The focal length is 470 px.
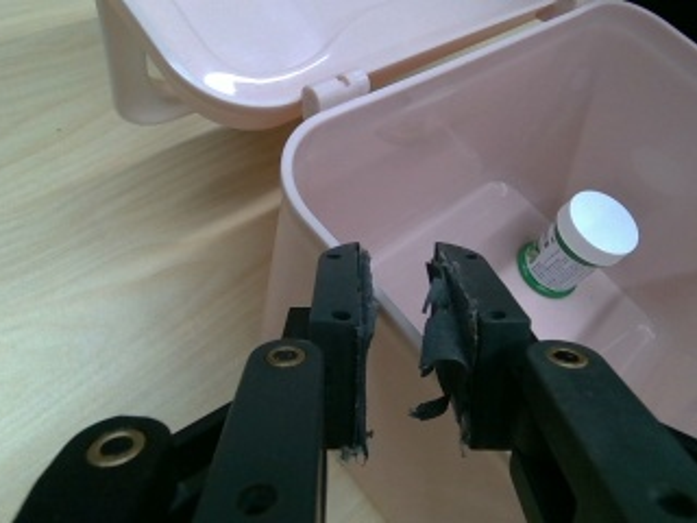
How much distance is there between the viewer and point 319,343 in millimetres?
77

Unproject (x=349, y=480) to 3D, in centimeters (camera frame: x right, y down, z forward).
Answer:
(0.0, 9.5, 20.3)

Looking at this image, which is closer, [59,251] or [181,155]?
[59,251]

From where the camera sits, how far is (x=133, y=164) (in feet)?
0.86

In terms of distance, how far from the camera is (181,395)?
0.677 ft

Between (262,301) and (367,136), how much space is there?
4.40 inches

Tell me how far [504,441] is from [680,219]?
232 millimetres

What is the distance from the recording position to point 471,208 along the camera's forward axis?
30.4 centimetres

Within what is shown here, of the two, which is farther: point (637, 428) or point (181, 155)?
point (181, 155)

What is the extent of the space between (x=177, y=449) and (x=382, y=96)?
11.4cm

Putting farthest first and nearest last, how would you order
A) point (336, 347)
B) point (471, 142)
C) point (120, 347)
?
point (471, 142)
point (120, 347)
point (336, 347)

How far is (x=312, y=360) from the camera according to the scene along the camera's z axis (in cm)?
7.0

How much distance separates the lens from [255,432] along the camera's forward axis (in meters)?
0.06

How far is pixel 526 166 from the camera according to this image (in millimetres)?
301

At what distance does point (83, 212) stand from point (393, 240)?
0.533 ft

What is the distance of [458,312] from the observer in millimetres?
86

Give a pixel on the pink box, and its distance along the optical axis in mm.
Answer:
[332, 186], 171 mm

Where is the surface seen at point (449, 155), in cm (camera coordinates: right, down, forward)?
(4.9, -5.2, 23.0)
